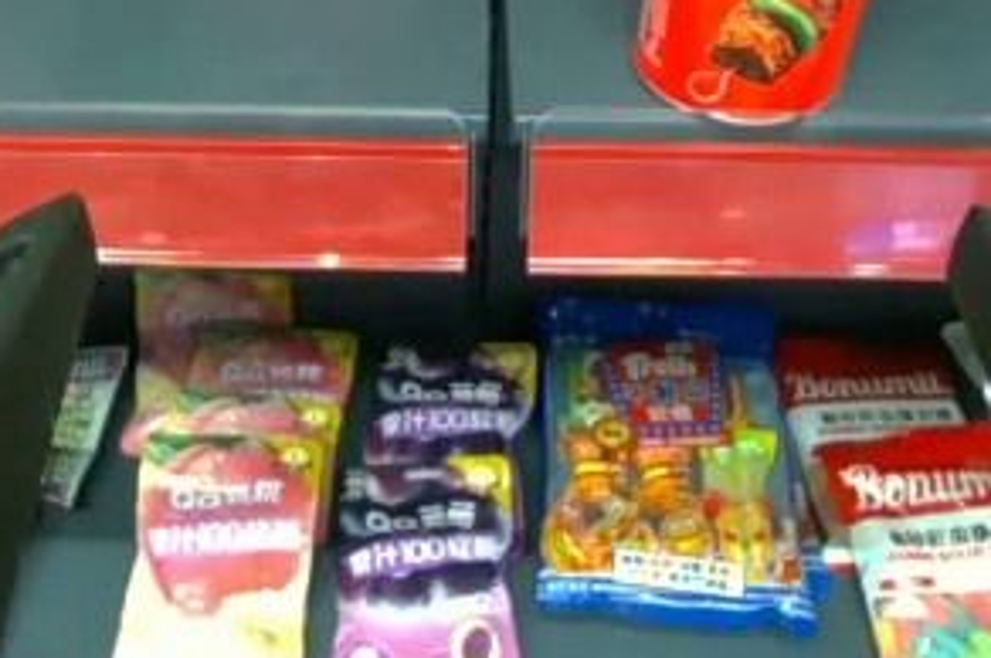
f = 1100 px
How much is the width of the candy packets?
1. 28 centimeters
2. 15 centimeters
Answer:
2
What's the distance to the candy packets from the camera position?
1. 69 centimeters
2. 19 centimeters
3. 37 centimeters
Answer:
1
